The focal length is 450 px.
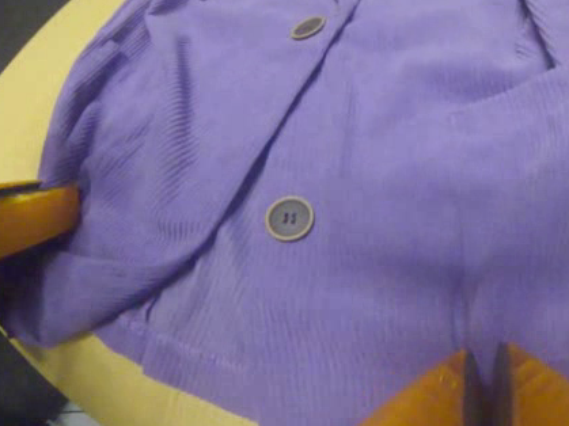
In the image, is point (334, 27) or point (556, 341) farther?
point (334, 27)

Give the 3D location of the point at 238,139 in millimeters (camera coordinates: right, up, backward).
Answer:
(-25, 40, -218)

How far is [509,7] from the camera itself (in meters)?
0.194

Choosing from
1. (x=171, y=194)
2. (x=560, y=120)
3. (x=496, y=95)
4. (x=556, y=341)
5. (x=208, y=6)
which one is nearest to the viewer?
(x=556, y=341)

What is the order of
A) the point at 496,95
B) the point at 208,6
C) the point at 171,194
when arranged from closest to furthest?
the point at 496,95 → the point at 171,194 → the point at 208,6

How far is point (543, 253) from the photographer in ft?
0.416

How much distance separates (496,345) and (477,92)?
12.6cm

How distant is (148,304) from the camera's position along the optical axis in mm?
196

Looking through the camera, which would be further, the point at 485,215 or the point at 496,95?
the point at 496,95

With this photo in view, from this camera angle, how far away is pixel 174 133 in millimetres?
235

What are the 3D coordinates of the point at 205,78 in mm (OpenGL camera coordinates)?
(-54, 89, -257)

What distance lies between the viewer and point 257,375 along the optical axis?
0.522 ft

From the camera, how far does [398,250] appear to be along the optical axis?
0.511 ft

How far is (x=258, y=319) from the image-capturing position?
16.8 centimetres

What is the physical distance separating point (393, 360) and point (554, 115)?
0.410 ft

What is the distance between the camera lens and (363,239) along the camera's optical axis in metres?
0.164

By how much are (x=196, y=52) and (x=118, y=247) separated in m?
0.151

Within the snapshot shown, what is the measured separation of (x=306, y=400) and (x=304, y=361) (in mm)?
17

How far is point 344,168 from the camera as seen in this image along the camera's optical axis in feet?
0.606

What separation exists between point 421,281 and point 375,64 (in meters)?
0.130

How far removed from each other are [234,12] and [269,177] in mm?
164

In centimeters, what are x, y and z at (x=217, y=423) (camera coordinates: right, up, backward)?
(-3.7, -9.5, -16.1)

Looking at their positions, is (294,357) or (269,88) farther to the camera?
(269,88)
